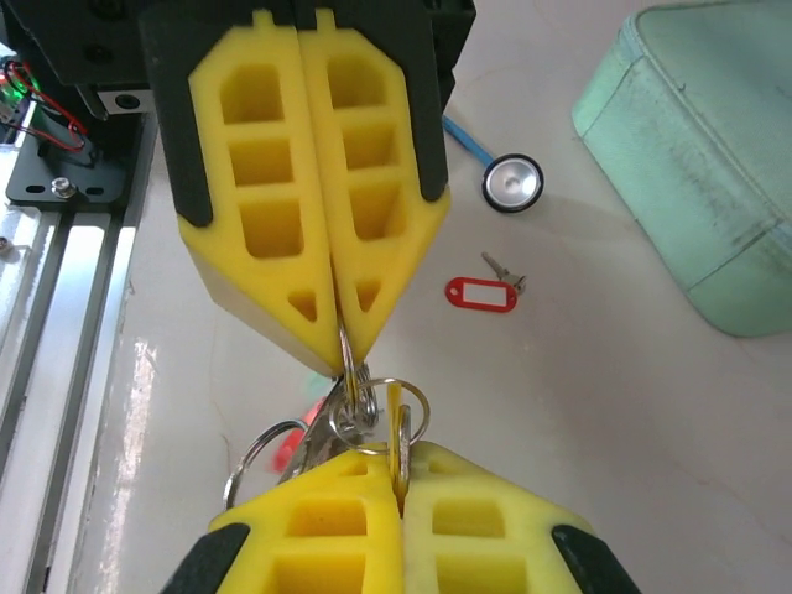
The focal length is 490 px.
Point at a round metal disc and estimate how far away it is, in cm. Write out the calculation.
Position in the image: (512, 185)
Edge pixels: (483, 183), (542, 183)
Size in the image = 542 - 483 = 59 px
Real size ≈ 4.4 cm
Depth = focal length × real size / size in the image = 490 × 4.4 / 59 = 36.5 cm
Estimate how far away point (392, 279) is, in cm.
9.3
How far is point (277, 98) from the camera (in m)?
0.088
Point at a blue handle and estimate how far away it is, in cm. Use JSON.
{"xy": [472, 145], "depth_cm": 39.0}
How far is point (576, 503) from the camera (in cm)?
27.8
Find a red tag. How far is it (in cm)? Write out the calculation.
Position in the image: (474, 293)
Edge pixels: (445, 291), (516, 298)
Size in the image = √((516 - 445)² + (298 - 291)²) = 71 px
Real size ≈ 5.0 cm
Depth = focal length × real size / size in the image = 490 × 5.0 / 71 = 34.5 cm
